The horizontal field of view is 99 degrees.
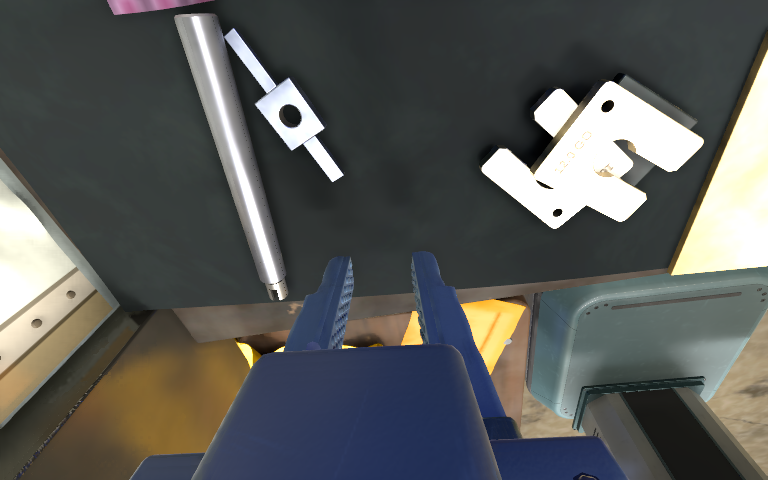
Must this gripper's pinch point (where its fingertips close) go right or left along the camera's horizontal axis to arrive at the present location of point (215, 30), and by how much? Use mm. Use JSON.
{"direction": "left", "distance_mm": 66}

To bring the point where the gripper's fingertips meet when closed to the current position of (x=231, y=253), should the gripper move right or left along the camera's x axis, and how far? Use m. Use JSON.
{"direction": "left", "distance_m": 0.094}

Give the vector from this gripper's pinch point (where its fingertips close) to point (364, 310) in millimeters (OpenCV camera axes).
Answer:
(-13, 35, 63)

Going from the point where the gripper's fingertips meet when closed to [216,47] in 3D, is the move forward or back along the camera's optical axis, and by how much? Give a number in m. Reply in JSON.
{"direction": "back", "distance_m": 0.036}

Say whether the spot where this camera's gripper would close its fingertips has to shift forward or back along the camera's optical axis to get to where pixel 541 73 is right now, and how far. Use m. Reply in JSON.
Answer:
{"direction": "back", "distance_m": 0.021}

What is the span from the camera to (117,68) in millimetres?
148

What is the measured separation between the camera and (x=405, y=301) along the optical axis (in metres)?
0.226

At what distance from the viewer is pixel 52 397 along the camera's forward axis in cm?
18.3

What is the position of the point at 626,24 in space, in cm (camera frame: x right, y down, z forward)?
(10.1, -9.0, 13.6)

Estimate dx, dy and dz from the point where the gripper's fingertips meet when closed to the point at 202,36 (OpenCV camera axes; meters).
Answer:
(-0.070, -0.094, -0.040)

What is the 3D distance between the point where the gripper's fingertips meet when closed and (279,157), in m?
0.079

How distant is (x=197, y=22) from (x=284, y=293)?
5.63 inches

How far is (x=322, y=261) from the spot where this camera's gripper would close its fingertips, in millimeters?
54

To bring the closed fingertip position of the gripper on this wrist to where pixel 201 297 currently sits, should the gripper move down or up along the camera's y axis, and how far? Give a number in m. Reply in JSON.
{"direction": "down", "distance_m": 0.025}

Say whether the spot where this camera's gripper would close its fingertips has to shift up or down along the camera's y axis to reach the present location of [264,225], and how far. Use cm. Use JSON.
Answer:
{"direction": "up", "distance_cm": 2.3}

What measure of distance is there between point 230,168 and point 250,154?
0.012 metres

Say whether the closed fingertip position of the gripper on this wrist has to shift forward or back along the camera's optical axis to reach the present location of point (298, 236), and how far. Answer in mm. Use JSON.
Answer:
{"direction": "forward", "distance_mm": 29}

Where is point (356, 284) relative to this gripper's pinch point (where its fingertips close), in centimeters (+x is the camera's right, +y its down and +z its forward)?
(-1.7, 1.5, 4.9)

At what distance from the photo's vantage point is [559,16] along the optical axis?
0.443 ft
